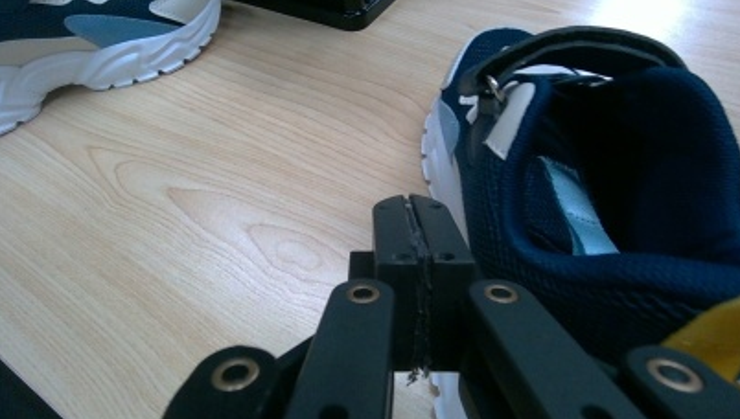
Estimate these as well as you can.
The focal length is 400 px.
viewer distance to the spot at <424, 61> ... 28.3 cm
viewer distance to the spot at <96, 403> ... 15.9 cm
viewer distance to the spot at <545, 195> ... 13.9 cm
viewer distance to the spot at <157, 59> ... 28.1 cm
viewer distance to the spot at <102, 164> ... 23.8 cm
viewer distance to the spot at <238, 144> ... 24.2 cm
